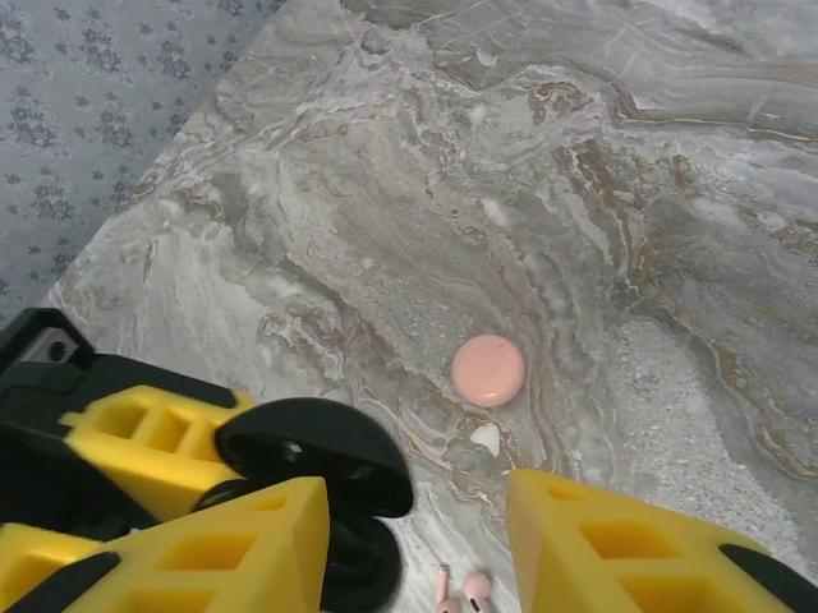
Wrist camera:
Scanning the photo from top to bottom, which of the earbud at <478, 584> or the white fleck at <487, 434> would you reach last?
[A] the white fleck
[B] the earbud

B

Measuring the white fleck's sideways offset from the gripper along the camera's right-to-left axis, is it positive or negative?
[A] positive
[B] negative

B

Which of the earbud at <478, 584> or the white fleck has the larger y coordinate if y increases upward in the image?
[A] the white fleck
[B] the earbud

A

